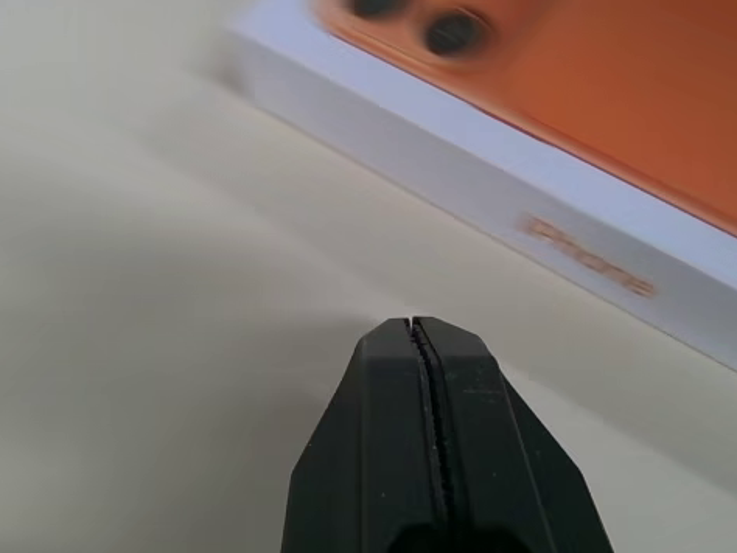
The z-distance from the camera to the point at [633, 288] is 0.11 meters.
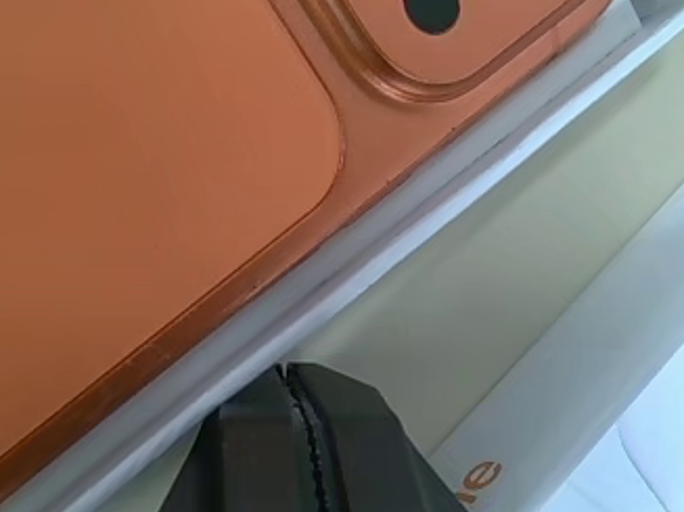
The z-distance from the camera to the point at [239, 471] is 0.07 meters.
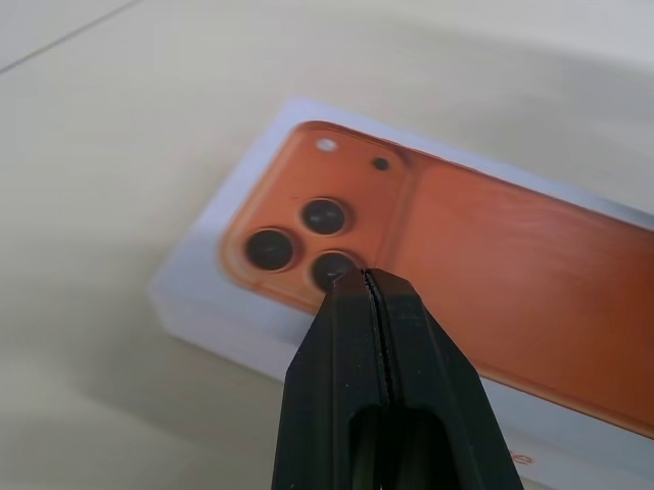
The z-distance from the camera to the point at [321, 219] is 0.12 meters.
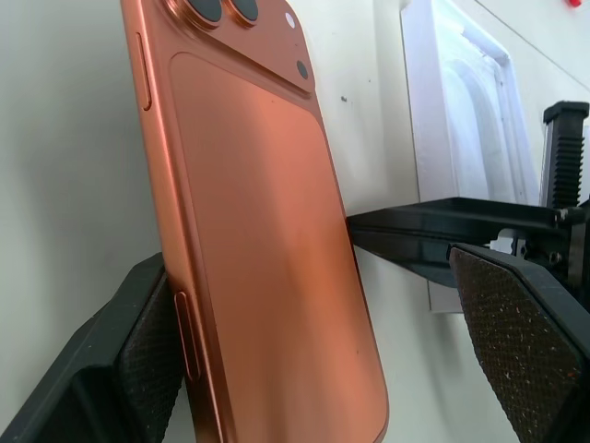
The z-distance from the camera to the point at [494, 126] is 0.26 meters.
